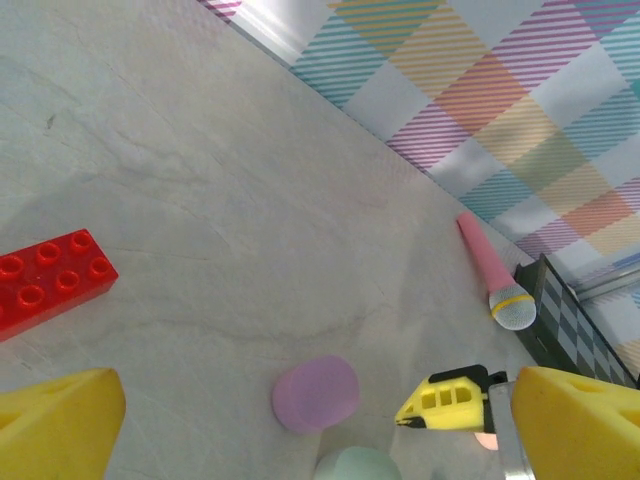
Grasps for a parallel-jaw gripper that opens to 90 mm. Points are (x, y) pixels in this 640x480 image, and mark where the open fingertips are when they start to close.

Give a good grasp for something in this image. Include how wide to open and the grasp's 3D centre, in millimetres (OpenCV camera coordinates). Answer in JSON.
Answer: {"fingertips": [[266, 434], [330, 350]], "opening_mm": 80, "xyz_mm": [-8, 96, 257]}

